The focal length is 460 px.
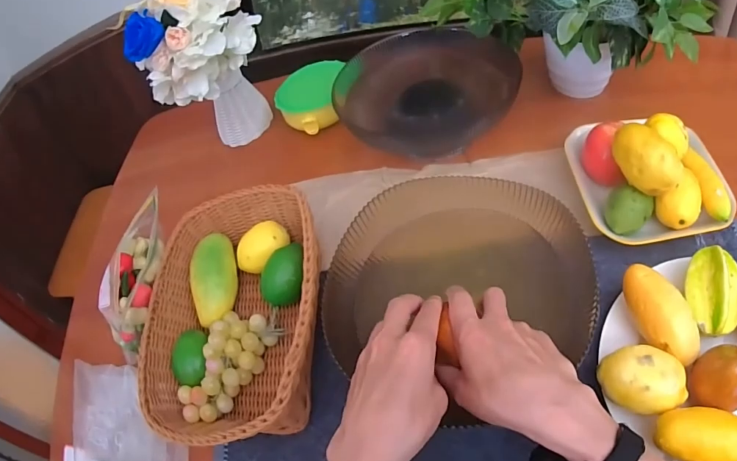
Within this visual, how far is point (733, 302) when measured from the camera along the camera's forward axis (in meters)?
0.34

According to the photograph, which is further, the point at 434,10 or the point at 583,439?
the point at 434,10

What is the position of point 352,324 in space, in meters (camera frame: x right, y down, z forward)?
(-0.019, 0.097, 0.472)

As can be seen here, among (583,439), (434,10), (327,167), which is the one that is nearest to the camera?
(583,439)

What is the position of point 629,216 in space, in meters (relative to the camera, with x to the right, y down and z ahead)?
(0.279, -0.016, 0.430)

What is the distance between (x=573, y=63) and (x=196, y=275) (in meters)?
0.60

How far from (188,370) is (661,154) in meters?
0.56

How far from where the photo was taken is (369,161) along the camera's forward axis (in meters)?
0.65

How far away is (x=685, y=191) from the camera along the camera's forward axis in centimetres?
40.5

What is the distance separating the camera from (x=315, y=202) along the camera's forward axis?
0.61 meters

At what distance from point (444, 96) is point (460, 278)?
0.26 meters

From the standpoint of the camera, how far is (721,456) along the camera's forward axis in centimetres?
25.2

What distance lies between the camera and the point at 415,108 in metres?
0.59

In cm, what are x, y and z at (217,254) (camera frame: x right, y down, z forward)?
(-18.9, 2.7, 53.6)

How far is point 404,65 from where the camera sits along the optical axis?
62.5 centimetres

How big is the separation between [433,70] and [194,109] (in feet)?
1.57

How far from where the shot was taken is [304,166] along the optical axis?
690 mm

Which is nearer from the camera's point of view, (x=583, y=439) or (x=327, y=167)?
(x=583, y=439)

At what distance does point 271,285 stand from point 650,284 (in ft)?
1.28

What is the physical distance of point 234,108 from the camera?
28.10 inches

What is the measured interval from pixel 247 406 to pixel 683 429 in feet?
1.43

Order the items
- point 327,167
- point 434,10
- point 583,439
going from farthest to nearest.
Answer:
1. point 327,167
2. point 434,10
3. point 583,439
